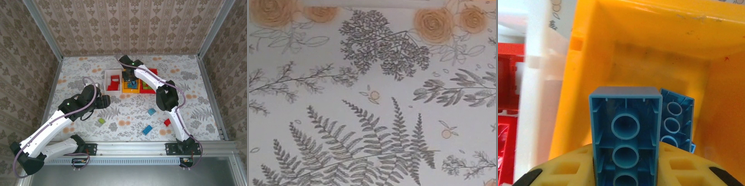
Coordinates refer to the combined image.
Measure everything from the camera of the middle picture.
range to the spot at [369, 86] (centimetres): 30.9
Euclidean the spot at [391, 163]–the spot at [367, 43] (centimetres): 10.6
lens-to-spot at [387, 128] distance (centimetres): 30.6
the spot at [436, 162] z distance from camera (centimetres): 31.0
